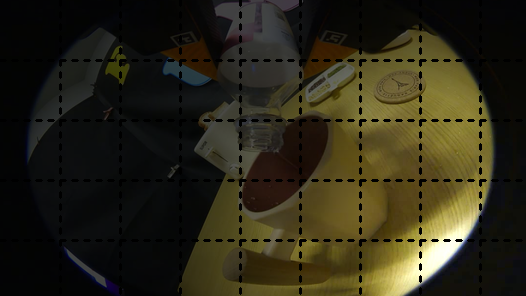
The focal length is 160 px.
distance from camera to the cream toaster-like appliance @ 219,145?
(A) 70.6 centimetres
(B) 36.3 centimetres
(B)
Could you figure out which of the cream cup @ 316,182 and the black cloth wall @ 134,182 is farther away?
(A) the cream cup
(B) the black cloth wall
(B)
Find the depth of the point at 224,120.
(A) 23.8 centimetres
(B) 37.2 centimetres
(B)
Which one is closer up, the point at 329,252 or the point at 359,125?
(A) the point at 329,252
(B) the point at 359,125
(A)
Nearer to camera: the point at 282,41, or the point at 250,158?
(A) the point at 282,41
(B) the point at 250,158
(A)
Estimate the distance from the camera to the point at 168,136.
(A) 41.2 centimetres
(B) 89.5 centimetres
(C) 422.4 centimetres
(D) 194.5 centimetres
(B)
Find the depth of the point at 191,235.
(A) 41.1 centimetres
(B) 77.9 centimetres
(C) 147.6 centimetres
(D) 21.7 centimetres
(B)
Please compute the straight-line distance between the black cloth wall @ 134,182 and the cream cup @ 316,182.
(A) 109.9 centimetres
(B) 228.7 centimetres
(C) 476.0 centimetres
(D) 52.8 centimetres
(A)
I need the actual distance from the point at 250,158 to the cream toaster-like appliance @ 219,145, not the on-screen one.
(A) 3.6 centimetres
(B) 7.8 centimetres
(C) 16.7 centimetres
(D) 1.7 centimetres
(B)
